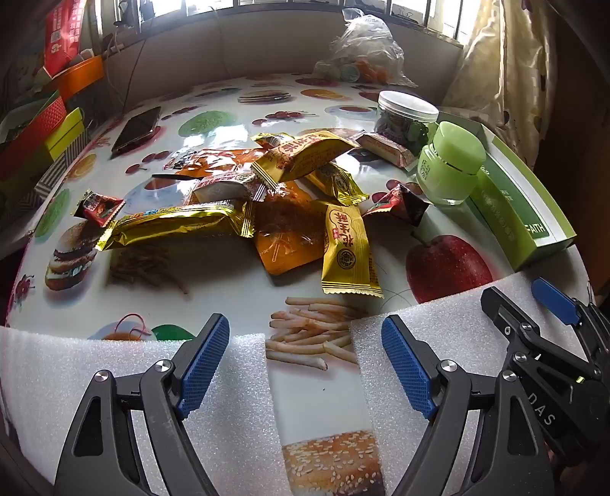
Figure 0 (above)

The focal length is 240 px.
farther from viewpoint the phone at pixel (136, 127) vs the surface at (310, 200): the phone at pixel (136, 127)
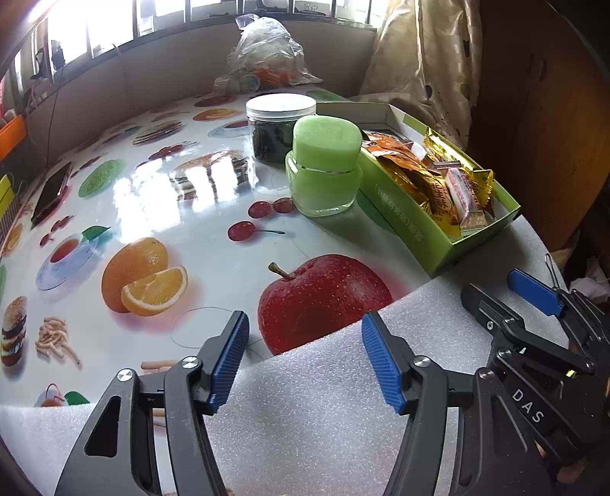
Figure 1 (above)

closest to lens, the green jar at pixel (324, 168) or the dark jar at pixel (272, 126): the green jar
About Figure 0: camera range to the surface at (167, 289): 13.5 cm
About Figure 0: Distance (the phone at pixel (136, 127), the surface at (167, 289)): 33.1 cm
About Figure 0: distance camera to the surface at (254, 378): 10.5 cm
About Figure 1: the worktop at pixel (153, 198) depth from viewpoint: 19.1 cm
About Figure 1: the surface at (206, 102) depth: 39.5 cm
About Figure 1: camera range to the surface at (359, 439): 8.6 cm
